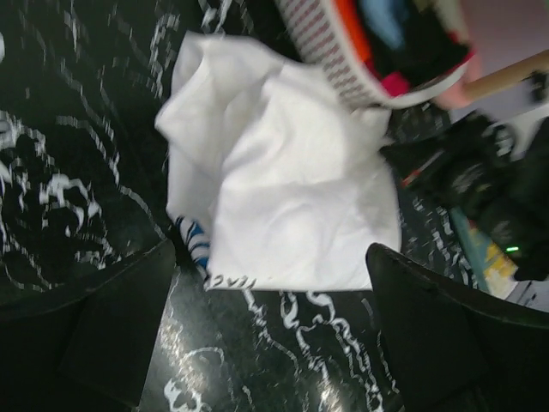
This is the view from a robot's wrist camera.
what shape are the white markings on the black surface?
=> thin, wavy, irregular streaks
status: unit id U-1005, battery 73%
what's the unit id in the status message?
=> U-1005
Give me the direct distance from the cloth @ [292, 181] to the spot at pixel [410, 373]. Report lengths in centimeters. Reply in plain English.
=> The real-world distance between the cloth @ [292, 181] and the spot at pixel [410, 373] is approximately 22.2 centimeters.
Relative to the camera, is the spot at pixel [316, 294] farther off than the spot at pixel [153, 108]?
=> yes
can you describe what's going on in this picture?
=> a crumpled white cloth with some blue markings lies on a shiny black surface with white marbling. two dark gripper fingers reach in from the bottom corners. there's a blurry container with colorful things in it at the top, and some dark equipment on the right.
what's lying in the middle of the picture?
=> it's a crumpled white cloth with a bit of blue pattern.
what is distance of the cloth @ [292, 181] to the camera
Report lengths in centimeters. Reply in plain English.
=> Looking through the camera, the cloth @ [292, 181] is about 30.7 centimeters away.
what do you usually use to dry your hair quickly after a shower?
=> a hair dryer
